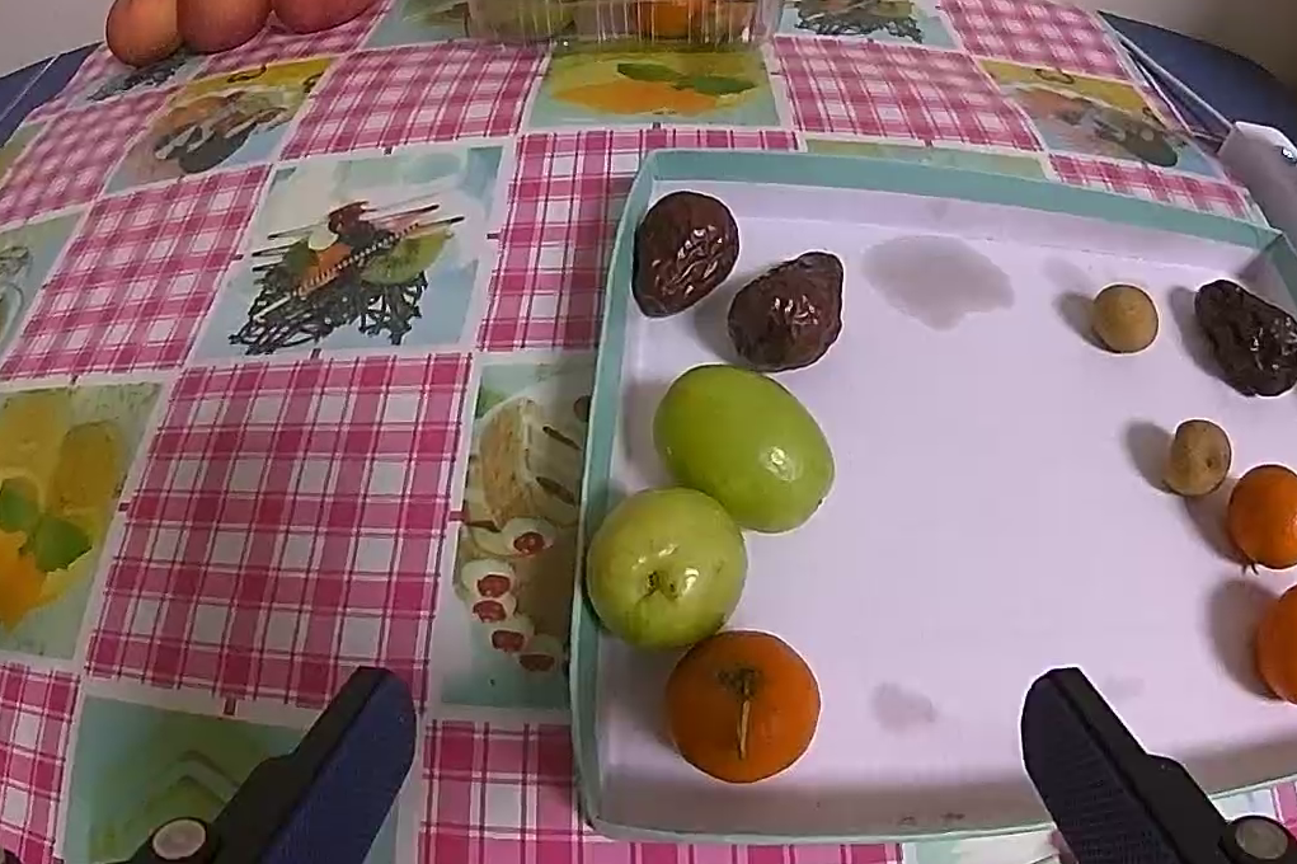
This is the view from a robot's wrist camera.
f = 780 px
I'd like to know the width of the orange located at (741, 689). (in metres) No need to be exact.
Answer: 0.03 meters
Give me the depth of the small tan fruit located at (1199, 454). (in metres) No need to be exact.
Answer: 0.21 meters
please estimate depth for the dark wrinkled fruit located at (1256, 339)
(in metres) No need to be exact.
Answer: 0.23 meters
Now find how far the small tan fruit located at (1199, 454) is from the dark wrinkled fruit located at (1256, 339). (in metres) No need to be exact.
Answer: 0.07 meters
